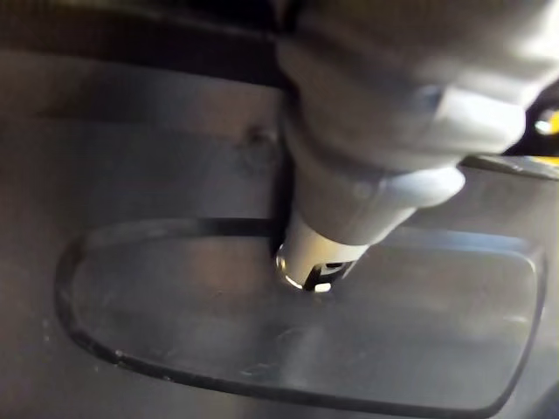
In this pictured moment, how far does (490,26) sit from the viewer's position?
0.280ft

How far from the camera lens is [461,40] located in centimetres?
9.2

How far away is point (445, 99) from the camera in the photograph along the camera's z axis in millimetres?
142

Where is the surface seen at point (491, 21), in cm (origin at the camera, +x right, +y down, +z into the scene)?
(6.7, -6.4, 8.7)

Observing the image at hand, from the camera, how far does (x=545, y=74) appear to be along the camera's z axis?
0.117m

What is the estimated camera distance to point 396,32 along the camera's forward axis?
0.394ft

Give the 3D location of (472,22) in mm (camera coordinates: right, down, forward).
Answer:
(66, -68, 94)

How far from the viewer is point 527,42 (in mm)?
82

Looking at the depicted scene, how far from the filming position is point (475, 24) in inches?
3.54

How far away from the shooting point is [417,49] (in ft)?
0.348

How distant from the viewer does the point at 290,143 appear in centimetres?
13.2
